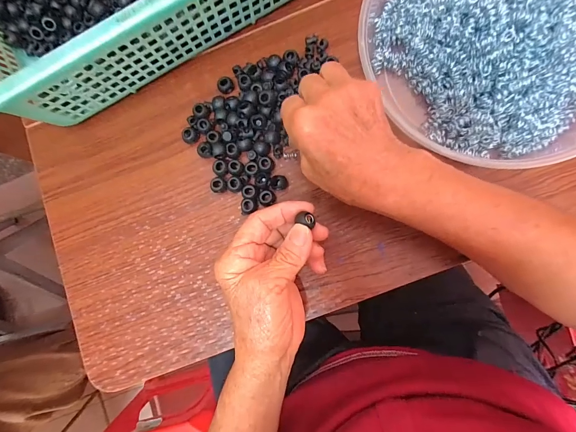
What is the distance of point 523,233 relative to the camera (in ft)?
0.617

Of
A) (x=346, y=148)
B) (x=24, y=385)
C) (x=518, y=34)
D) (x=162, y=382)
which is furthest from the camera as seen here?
(x=162, y=382)

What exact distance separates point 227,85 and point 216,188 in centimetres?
10.4

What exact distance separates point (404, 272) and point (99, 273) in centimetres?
28.9

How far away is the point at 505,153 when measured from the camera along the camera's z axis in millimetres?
257

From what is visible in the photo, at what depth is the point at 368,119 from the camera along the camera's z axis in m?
0.203

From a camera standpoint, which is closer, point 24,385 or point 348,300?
point 348,300

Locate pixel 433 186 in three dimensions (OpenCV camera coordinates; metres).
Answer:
(0.094, -0.019, 0.192)

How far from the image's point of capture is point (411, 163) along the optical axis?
0.650 feet

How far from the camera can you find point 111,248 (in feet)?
0.969

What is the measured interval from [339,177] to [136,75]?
225 millimetres

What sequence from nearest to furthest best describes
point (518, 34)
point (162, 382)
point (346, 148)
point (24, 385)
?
point (346, 148)
point (518, 34)
point (24, 385)
point (162, 382)

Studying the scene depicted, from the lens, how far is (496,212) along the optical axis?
0.191 m

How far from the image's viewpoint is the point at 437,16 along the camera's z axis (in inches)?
10.26

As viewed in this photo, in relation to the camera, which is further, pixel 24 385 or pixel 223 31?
pixel 24 385

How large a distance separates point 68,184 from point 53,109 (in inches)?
3.01

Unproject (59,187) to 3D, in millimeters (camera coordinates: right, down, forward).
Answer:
(-237, -29, 309)

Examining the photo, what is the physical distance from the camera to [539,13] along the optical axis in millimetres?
229

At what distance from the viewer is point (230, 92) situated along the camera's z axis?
0.977ft

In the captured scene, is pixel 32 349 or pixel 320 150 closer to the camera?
pixel 320 150

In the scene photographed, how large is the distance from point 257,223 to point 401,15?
0.235 m

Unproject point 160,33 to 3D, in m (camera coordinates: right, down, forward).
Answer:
(-0.107, -0.153, 0.250)

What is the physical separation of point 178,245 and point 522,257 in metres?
0.272
